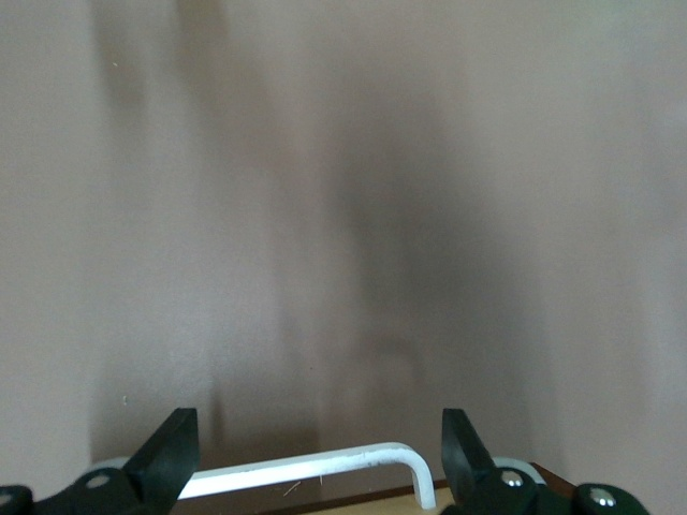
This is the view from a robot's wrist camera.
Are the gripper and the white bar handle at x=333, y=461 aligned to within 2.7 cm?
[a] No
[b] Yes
a
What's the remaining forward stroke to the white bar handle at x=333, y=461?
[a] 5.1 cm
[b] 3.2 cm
a
